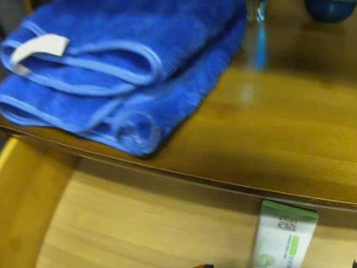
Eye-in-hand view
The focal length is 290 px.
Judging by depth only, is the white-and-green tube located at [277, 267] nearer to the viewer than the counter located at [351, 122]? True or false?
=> False
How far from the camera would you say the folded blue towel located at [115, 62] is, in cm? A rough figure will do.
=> About 18 cm.
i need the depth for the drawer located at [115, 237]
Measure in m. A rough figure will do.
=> Looks like 0.27 m.
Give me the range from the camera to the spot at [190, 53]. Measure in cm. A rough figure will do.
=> Maybe 19 cm.
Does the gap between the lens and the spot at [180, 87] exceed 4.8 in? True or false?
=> True
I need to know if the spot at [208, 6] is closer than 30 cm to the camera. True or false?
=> True
